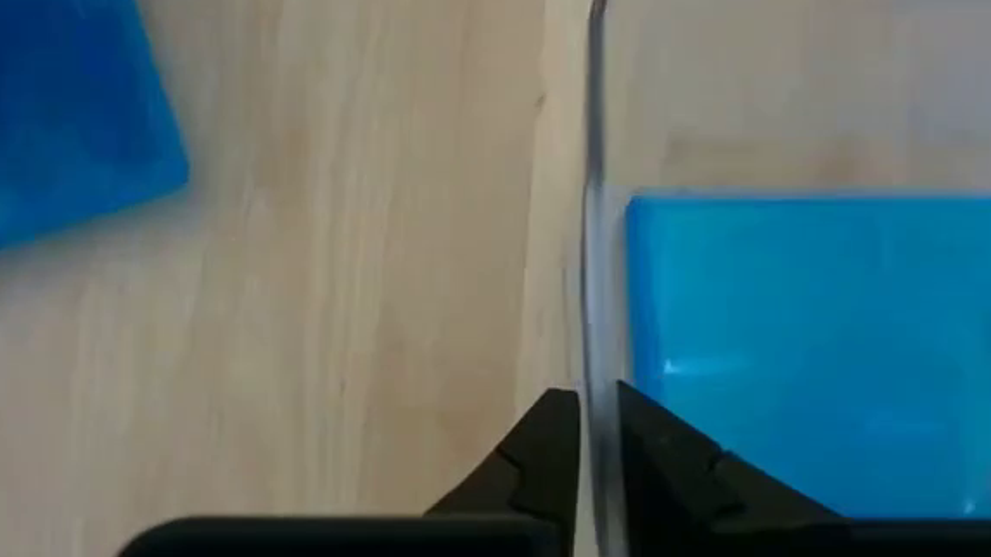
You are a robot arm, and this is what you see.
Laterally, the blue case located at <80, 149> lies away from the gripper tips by 160 millimetres to the left.
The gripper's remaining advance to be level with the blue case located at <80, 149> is 92 millimetres.
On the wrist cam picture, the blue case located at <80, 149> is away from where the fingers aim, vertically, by 39 millimetres up.
